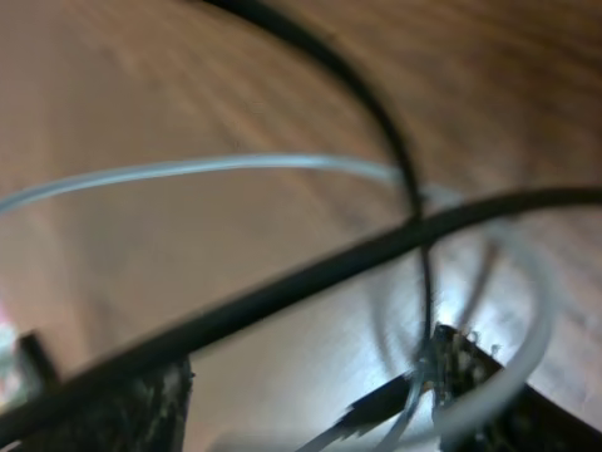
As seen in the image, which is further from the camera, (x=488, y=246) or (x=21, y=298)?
(x=21, y=298)

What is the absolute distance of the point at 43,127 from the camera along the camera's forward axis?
1.262ft

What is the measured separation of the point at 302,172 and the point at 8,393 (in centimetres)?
123.2

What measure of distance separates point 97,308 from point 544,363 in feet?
1.191

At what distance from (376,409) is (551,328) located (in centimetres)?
8.8

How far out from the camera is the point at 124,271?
0.328 m

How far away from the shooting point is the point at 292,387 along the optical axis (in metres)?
0.225

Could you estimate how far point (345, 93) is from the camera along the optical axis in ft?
0.567

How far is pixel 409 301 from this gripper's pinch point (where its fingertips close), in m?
0.089

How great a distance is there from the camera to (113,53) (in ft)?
0.929

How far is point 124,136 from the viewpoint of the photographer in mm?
292

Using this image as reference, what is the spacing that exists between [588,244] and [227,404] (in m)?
0.228

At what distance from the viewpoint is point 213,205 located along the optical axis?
241 millimetres

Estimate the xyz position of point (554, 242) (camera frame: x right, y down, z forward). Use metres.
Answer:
(0.083, 0.006, 0.133)

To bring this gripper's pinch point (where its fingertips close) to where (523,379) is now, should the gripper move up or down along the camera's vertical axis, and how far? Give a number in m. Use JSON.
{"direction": "down", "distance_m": 0.021}

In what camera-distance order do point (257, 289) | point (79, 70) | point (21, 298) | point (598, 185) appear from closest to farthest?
point (598, 185), point (257, 289), point (79, 70), point (21, 298)

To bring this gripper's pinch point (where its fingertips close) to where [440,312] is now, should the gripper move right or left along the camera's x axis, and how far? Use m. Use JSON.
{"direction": "right", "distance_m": 0.056}

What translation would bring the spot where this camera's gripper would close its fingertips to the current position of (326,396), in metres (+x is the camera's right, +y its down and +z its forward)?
(0.014, 0.053, 0.115)

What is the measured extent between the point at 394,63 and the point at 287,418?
0.194 m

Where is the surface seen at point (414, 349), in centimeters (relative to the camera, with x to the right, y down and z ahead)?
(4.8, 5.2, 17.3)

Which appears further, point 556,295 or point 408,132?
point 408,132

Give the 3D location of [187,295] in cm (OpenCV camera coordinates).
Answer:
(-7.7, 4.7, 27.7)

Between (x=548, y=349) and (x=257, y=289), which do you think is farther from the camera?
(x=257, y=289)

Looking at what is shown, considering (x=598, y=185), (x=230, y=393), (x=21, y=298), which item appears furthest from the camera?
(x=21, y=298)

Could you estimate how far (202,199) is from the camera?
0.247 metres

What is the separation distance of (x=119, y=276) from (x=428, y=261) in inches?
10.48

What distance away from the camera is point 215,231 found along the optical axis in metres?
0.245
